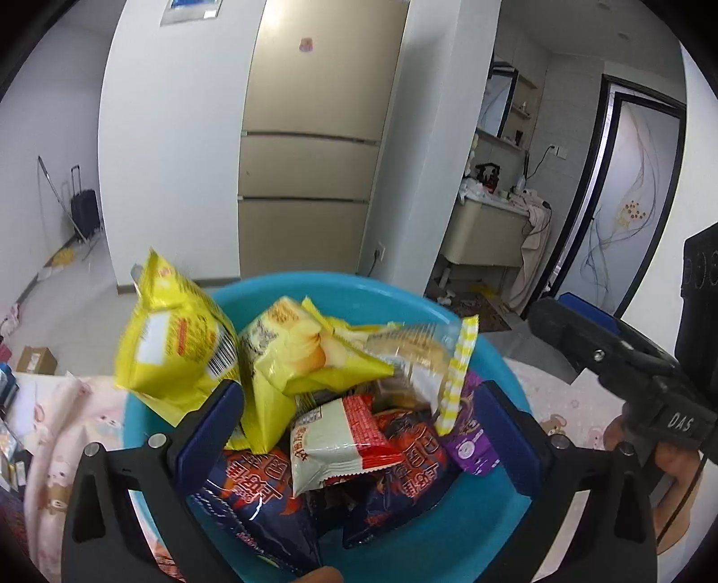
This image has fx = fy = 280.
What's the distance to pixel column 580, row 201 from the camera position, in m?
about 1.375 m
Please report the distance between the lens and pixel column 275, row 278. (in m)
about 0.313 m
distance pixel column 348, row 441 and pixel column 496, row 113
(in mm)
about 2148 mm
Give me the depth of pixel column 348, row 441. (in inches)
about 5.6 in
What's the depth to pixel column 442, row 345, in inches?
about 8.7 in
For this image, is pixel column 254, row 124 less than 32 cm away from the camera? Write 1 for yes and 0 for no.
0
